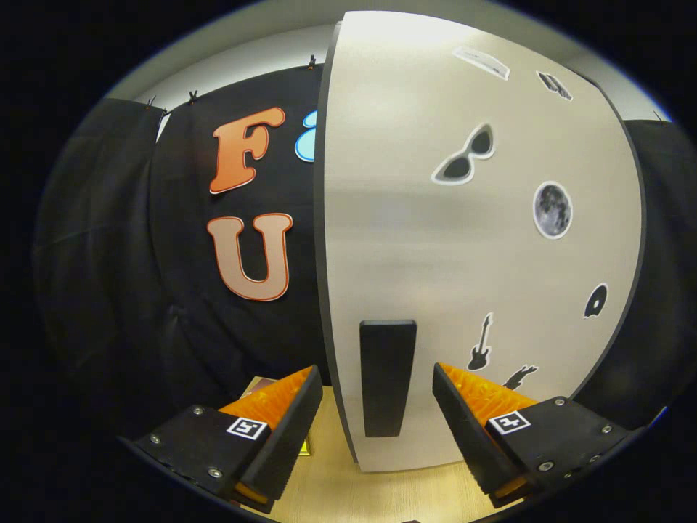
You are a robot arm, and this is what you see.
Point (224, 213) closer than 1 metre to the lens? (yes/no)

Yes.

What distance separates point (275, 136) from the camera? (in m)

Around 0.586 metres.

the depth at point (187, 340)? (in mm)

749 millimetres.

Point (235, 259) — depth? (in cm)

It's about 67.3 centimetres away.

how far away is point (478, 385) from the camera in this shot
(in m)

Approximately 0.099 metres.

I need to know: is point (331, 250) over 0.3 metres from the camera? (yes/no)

No.

